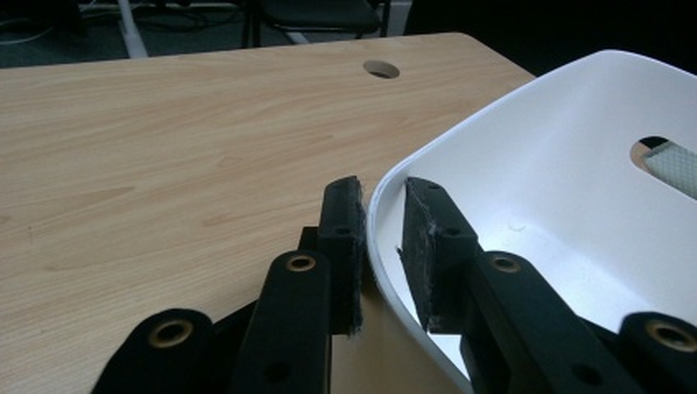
The point at (x=314, y=133) is at a depth of 35cm.
The estimated depth of the point at (x=235, y=256) from the camera is 24cm.
The distance between the camera and the point at (x=395, y=148) comes out to 36cm.
The difference in camera distance, the point at (x=183, y=261) minus the point at (x=459, y=148), is 6cm.
The estimated depth of the point at (x=207, y=146) from the camera is 31cm.
From the lens, the point at (x=479, y=339) is about 7cm away.
In the real scene, the point at (x=314, y=133) and the point at (x=395, y=148) are separated by 8cm, point to point.
